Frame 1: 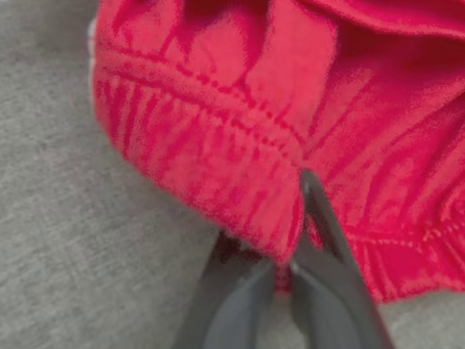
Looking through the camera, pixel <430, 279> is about 119mm away.
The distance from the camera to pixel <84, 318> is 105mm.
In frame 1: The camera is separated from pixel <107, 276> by 109mm.
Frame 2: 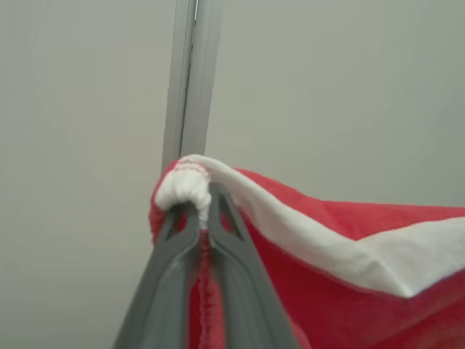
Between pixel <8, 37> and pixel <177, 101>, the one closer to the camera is pixel <8, 37>.
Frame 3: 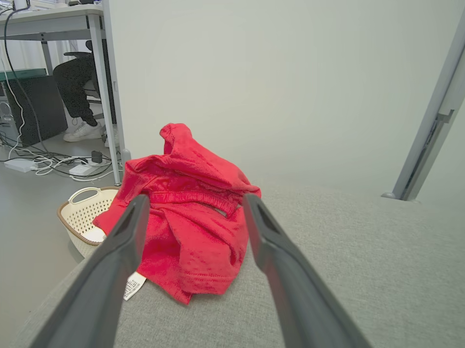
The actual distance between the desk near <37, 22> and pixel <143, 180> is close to 1153mm.
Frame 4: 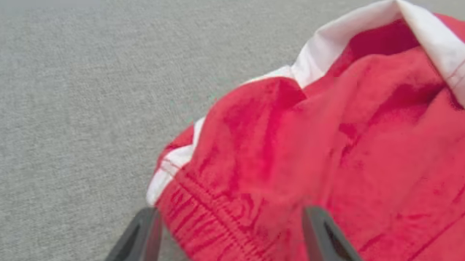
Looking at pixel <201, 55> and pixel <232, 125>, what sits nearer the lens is pixel <232, 125>.
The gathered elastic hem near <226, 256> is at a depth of 110mm.
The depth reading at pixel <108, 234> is 150mm.
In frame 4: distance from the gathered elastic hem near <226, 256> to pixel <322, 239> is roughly 36mm
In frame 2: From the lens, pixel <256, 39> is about 506mm away.
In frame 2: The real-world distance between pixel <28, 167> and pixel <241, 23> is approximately 384mm.
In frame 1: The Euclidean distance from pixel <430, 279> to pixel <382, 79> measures 51mm.
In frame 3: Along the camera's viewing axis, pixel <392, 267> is 296mm out.
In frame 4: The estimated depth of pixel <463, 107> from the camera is 180mm.
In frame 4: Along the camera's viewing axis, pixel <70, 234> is 148mm out.
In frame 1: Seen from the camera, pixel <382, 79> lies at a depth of 125mm.
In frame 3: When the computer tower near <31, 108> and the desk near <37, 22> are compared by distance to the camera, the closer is the desk.
